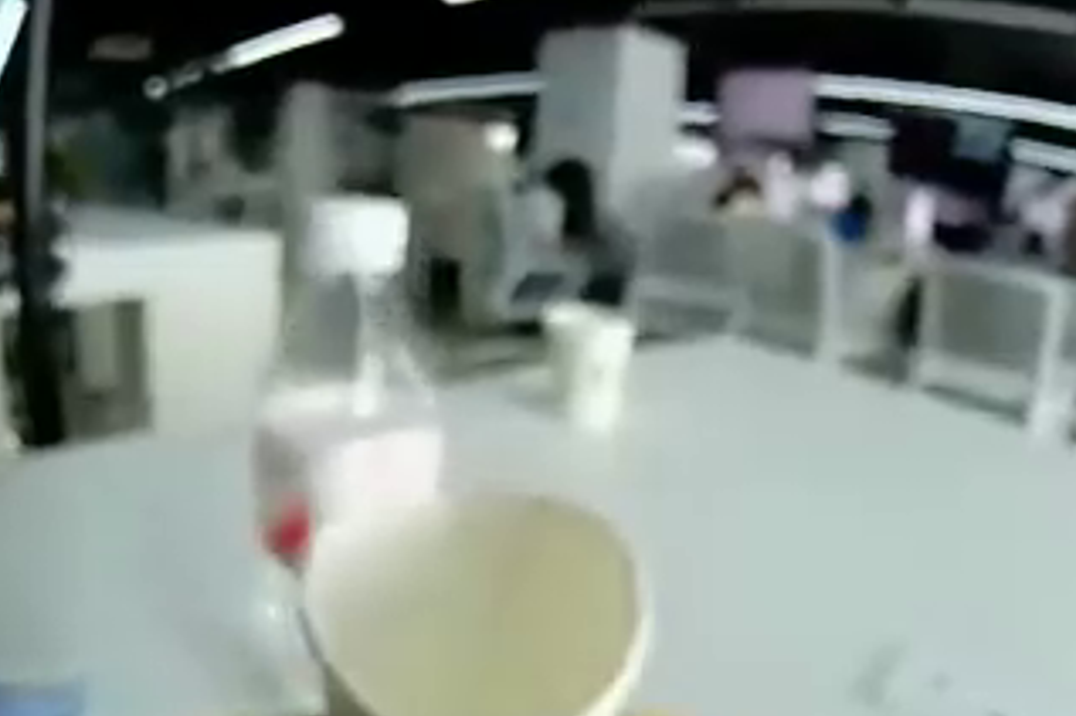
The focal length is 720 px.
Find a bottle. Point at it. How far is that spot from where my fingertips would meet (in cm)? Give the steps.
Where the fingertips would meet: pixel (516, 702), depth ≈ 12.8 cm
Bottle: pixel (344, 442), depth ≈ 20.3 cm
Ahead = object depth − fingertip depth = 20.3 − 12.8 = 7.5 cm
Right of the fingertips ≈ -4.3 cm
Down from the fingertips ≈ -4.5 cm
Straight-line distance = √(ahead² + right² + down²) = √(7.5² + (-4.3)² + (-4.5)²) = 9.7 cm
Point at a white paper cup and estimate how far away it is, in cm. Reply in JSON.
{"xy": [585, 337], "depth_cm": 54.6}
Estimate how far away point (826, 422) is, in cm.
59.6
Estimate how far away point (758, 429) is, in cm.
57.1
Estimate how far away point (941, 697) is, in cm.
24.3
